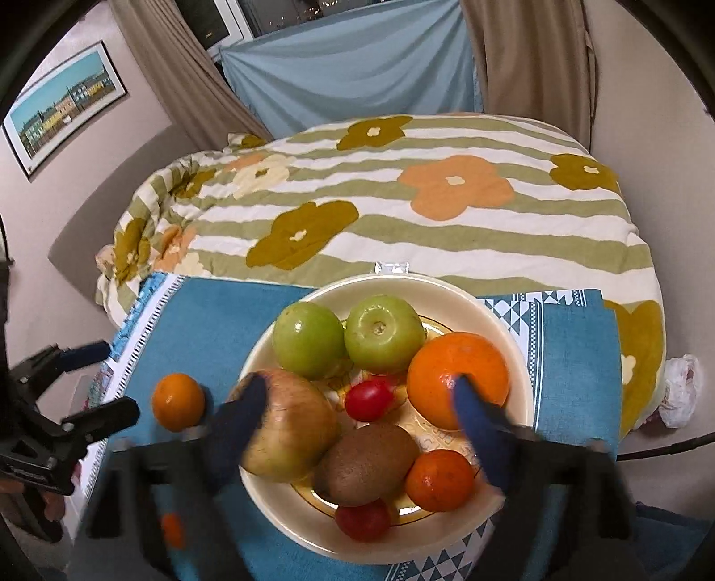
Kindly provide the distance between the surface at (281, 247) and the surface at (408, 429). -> 0.569 m
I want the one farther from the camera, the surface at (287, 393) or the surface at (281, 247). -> the surface at (281, 247)
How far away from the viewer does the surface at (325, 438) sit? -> 0.134 m
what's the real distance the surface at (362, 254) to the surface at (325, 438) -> 0.441 m
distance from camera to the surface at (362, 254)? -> 0.540 m
